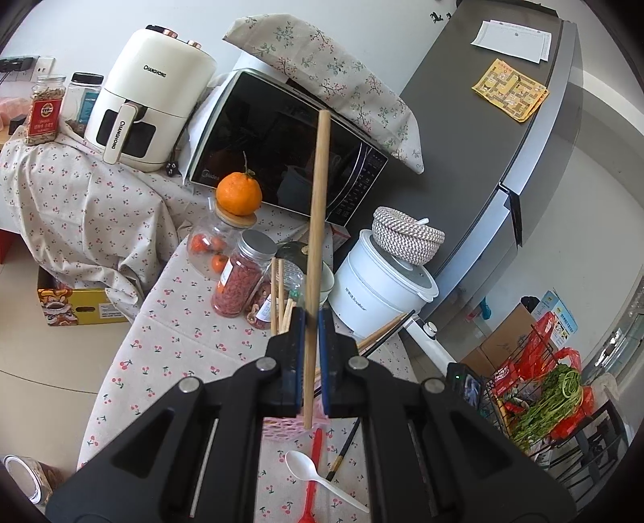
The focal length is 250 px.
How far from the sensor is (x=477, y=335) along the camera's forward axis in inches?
82.43

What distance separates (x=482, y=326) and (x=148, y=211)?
9.449 feet

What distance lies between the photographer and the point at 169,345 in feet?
0.933

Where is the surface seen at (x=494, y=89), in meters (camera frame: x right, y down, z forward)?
(0.597, -0.533, 0.503)

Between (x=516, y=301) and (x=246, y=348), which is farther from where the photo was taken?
(x=516, y=301)

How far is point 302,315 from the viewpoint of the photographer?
11.4 cm

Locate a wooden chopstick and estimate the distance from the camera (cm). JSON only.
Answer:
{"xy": [317, 224], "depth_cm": 13.3}

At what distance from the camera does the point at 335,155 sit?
54.5 cm

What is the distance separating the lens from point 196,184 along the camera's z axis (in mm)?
490

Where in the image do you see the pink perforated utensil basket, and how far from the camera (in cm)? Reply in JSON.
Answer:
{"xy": [281, 429], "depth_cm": 22.9}

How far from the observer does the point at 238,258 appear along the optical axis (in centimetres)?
34.0

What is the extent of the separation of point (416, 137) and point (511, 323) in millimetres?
936

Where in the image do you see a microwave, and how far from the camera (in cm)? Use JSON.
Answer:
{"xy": [281, 145], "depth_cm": 47.9}

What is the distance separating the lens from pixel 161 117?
373mm

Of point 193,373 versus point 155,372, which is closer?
point 155,372

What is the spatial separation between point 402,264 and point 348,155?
0.284 metres

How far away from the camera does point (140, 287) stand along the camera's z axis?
0.496 meters

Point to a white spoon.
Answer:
[309,468]

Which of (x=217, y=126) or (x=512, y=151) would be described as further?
(x=512, y=151)

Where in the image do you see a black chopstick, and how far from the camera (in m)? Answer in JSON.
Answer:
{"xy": [342, 452], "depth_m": 0.272}

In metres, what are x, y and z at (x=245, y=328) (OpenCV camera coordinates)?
(-0.110, 0.126, 0.393)

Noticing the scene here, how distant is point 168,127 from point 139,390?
0.476m

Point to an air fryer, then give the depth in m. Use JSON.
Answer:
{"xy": [148, 92], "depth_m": 0.318}
